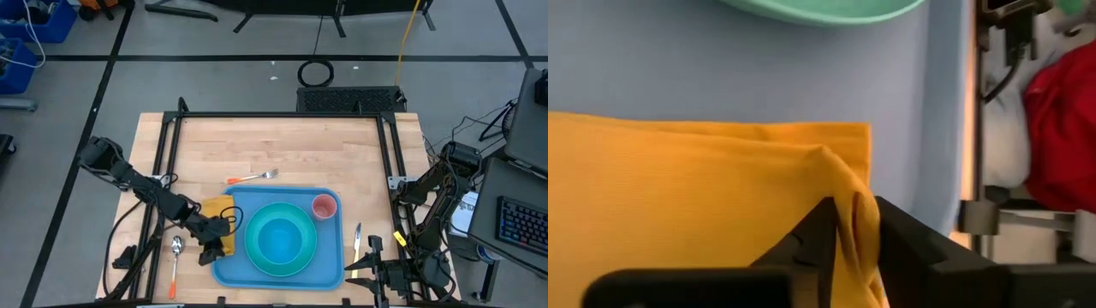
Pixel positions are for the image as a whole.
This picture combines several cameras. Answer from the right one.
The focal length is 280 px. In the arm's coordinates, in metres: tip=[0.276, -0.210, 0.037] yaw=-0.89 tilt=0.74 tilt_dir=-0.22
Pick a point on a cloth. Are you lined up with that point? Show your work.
Cloth: at (857, 213)
Spot straight below the gripper: (802, 200)
Offset right in the image ~ -0.010 m, after correcting for the viewing angle (in raw pixels, the point is right of the landing spot)
Offset up in the image ~ -0.001 m
Image right, in the arm's axes = (cos(yaw), sin(yaw)) = (cos(-0.89), sin(-0.89)) = (0.629, -0.777)
Image up, in the arm's axes = (-sin(yaw), cos(yaw)) = (0.777, 0.629)
Move = offset right * image right + offset up * image up = -0.010 * (0.629, -0.777) + (-0.001) * (0.777, 0.629) = (-0.007, 0.007) m
Goal = tip + move = (0.276, -0.210) + (-0.007, 0.007) = (0.269, -0.203) m
Distance to move = sqrt((-0.007)**2 + 0.007**2) = 0.010 m
Lined up (within 0.02 m)? 0.010 < 0.02, so yes
